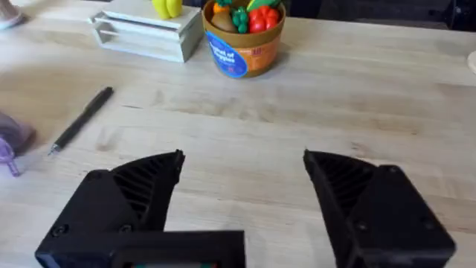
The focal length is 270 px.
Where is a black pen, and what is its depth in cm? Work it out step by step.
Pixel: (103, 96)
Opposite edges: (50, 154), (111, 87)
Apparent size = √((111 − 50)² + (154 − 87)²) = 91 px
Real size ≈ 14.1 cm
Distance = focal length × real size ÷ apparent size = 270 × 14.1 ÷ 91 = 41.8 cm
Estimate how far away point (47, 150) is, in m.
0.40
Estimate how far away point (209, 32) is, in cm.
43.3
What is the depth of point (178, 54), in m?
0.51
